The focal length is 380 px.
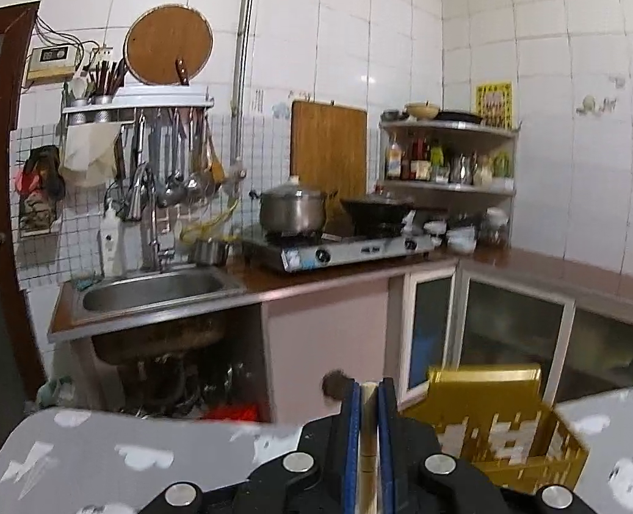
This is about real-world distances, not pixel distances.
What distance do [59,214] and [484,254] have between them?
72.40 inches

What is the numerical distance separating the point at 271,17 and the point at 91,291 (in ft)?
4.468

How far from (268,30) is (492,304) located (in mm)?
1573

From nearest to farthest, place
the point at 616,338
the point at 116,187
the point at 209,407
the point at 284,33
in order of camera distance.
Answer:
the point at 616,338, the point at 116,187, the point at 209,407, the point at 284,33

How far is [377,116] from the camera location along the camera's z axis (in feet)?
6.298

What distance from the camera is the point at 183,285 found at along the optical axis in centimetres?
115.4

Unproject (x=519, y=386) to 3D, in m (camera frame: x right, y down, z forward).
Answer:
(0.173, 0.109, 0.276)

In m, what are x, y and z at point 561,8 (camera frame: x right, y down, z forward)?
(1.233, -1.417, 1.387)

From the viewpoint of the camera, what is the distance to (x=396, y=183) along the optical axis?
6.295 feet

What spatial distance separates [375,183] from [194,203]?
0.980 m

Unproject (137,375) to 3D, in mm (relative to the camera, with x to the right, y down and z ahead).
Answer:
(-742, 456, 1360)

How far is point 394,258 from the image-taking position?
147.6cm

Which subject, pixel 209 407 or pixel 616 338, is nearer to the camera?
pixel 616 338

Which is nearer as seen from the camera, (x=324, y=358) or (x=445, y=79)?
(x=324, y=358)

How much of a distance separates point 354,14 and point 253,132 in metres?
0.901

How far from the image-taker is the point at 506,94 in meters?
1.797

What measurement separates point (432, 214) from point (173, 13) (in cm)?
174.6

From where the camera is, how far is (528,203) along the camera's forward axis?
178.3 centimetres

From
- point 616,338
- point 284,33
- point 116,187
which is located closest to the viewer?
point 616,338

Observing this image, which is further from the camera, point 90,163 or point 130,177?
point 130,177

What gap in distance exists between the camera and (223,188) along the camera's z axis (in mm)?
1508

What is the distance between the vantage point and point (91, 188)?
1.239 m

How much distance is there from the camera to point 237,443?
412mm
